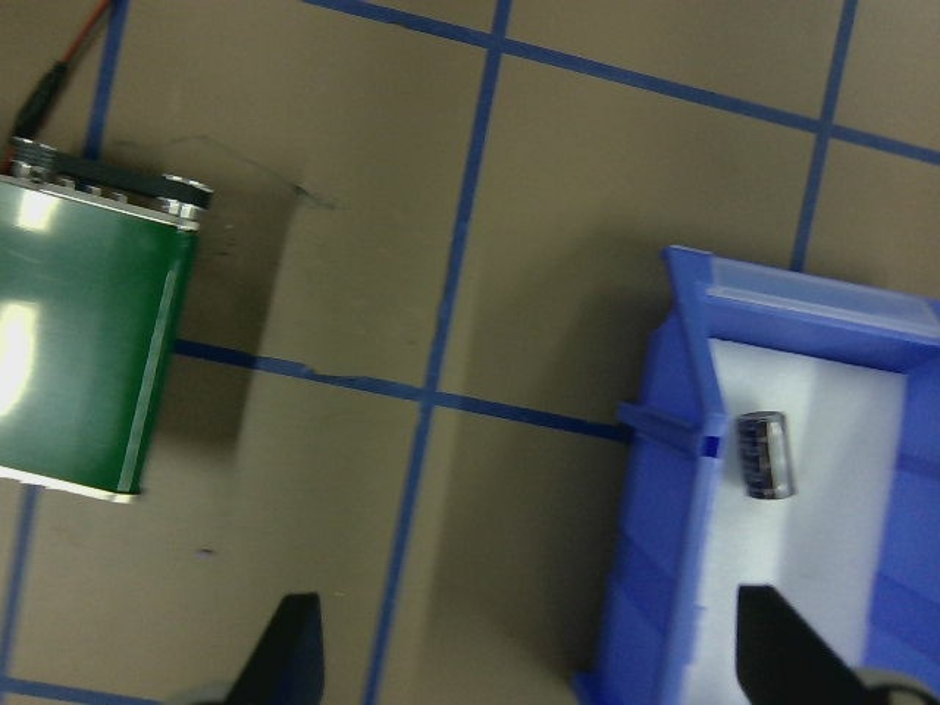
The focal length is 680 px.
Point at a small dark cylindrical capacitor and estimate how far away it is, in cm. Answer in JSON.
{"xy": [761, 444], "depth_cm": 45.3}
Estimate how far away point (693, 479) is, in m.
0.358
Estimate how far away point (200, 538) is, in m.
0.458
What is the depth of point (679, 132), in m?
0.478
